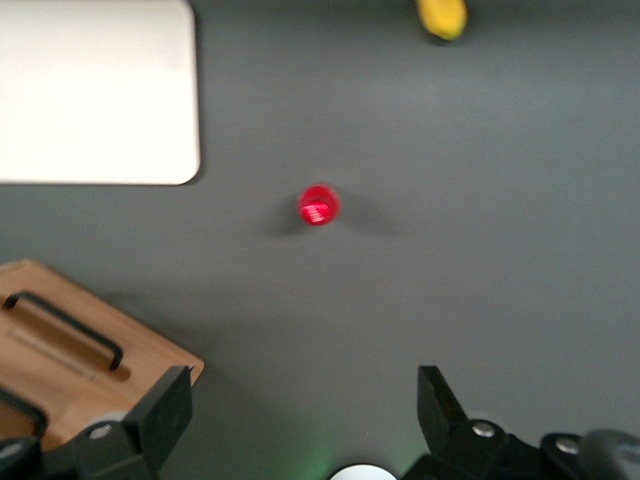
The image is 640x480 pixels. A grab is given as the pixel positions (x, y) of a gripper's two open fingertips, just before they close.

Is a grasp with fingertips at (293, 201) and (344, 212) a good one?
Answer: Yes

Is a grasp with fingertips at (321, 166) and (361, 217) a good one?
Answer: No

